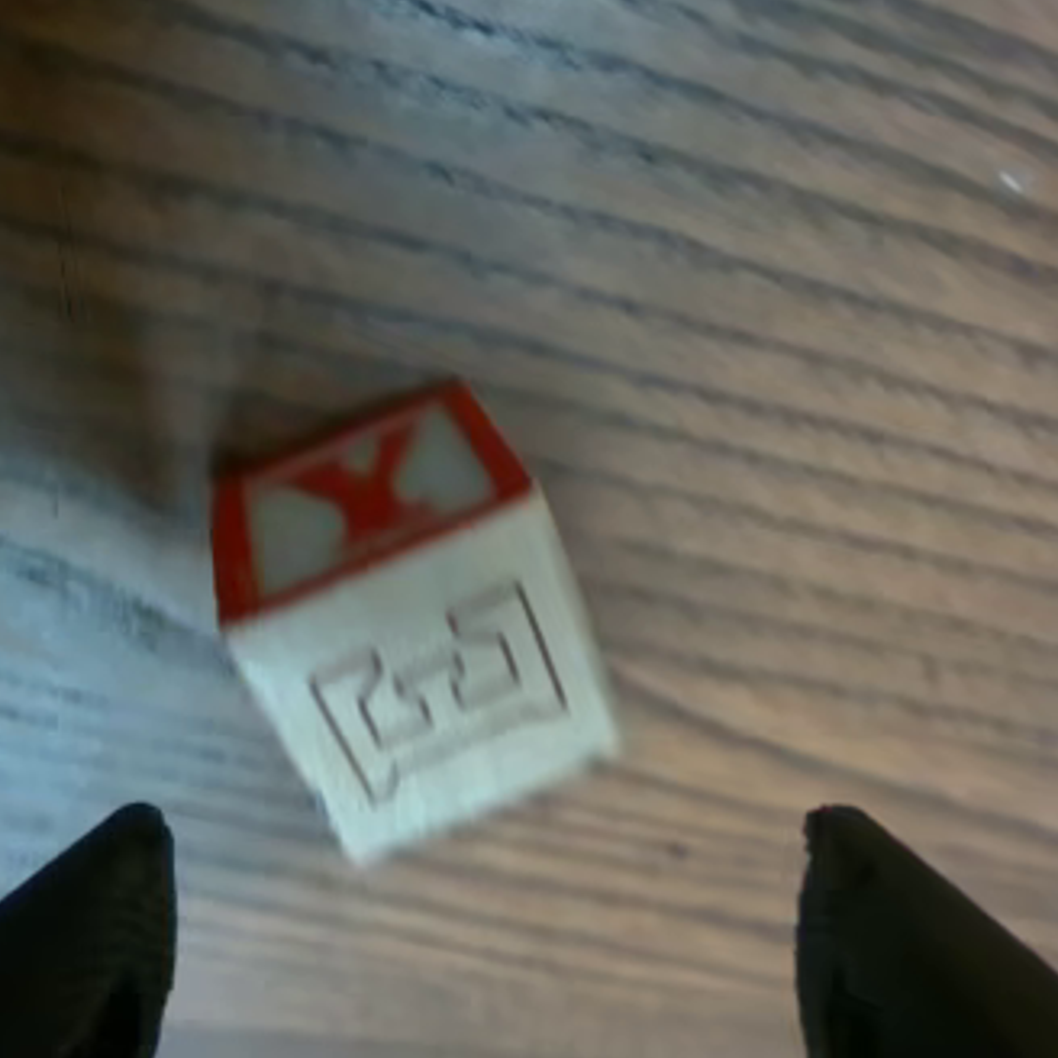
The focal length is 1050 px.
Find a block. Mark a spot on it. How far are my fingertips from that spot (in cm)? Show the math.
Where the fingertips would meet: pixel (464, 864), depth ≈ 9.5 cm
Block: pixel (401, 608), depth ≈ 8.8 cm
Forward = object depth − fingertip depth = 8.8 − 9.5 = -0.7 cm
Right of the fingertips ≈ -0.5 cm
Down from the fingertips ≈ -2.4 cm
Distance = √(forward² + right² + down²) = √((-0.7)² + (-0.5)² + (-2.4)²) = 2.5 cm
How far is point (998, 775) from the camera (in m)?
0.165
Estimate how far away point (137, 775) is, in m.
0.125
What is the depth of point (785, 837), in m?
0.159
